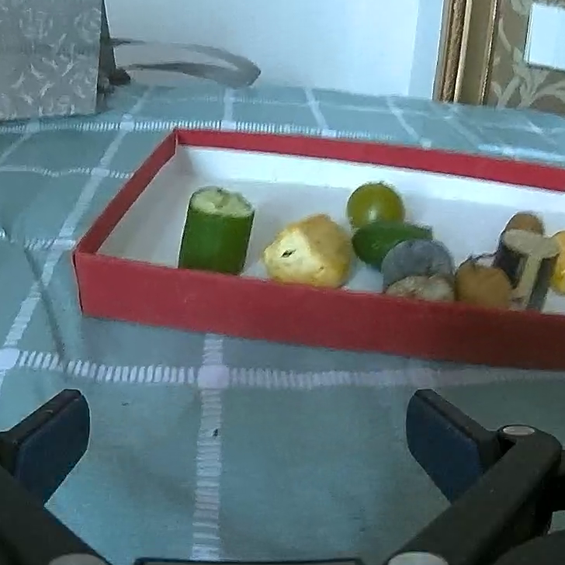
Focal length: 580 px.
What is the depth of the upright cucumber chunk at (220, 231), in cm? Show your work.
Actual size ≈ 3.4 cm
Edge pixels: (184, 224), (250, 237)
Apparent size = √((250 − 184)² + (237 − 224)²) = 67 px
Distance from the camera = focal length × actual size / apparent size = 580 × 3.4 / 67 = 29.4 cm
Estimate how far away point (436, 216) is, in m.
0.375
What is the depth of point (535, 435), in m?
0.092
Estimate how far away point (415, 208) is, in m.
0.382
